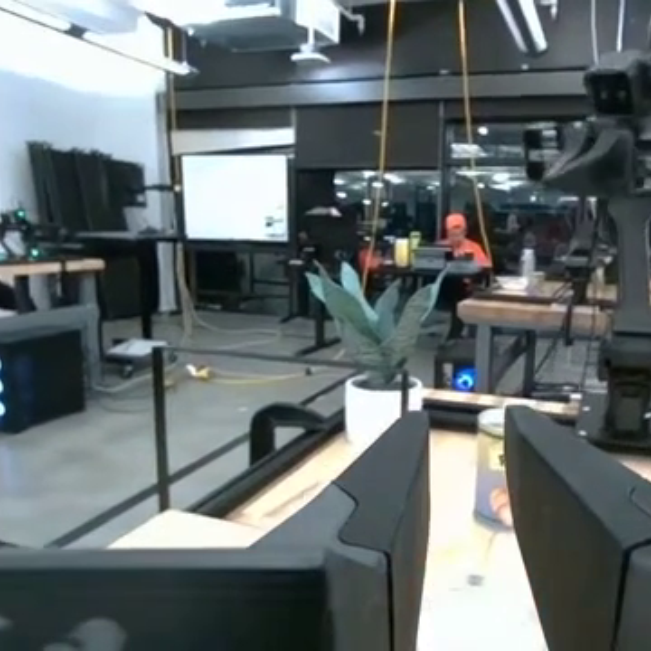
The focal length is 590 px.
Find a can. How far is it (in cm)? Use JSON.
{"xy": [490, 494], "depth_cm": 54.9}
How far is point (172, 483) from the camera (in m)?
2.443
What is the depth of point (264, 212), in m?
4.224
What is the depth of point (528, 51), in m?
4.149
